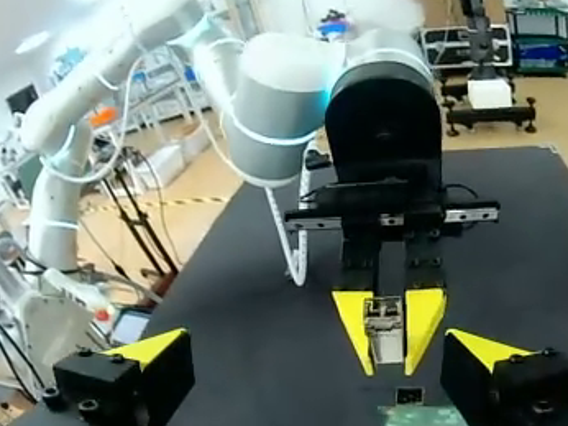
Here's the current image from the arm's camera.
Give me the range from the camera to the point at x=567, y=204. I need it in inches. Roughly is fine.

approx. 16 inches

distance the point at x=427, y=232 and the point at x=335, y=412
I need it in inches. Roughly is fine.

approx. 9 inches

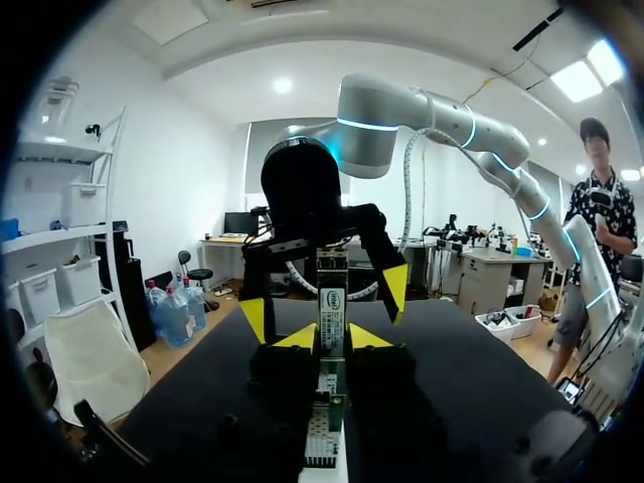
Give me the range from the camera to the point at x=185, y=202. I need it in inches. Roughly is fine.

approx. 82 inches

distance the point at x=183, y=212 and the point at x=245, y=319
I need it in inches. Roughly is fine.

approx. 90 inches

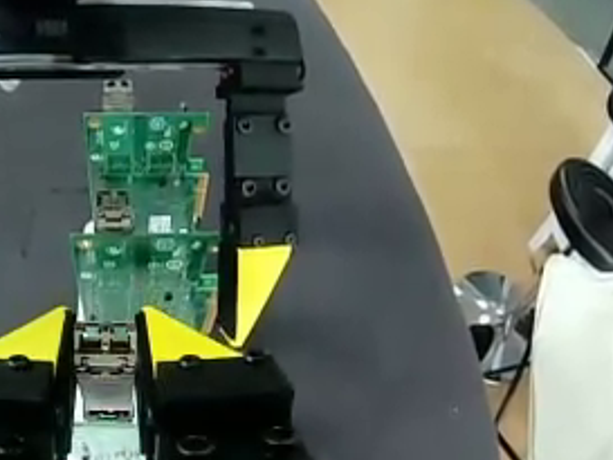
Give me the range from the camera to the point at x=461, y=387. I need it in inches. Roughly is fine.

approx. 14 inches

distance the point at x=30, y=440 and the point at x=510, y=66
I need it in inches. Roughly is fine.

approx. 111 inches

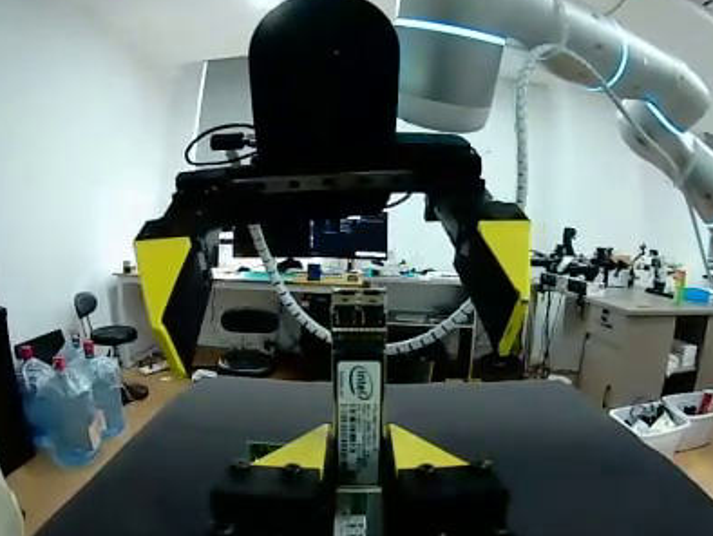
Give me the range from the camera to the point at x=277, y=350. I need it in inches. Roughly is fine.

approx. 114 inches

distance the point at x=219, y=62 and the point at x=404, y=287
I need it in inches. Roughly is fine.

approx. 101 inches

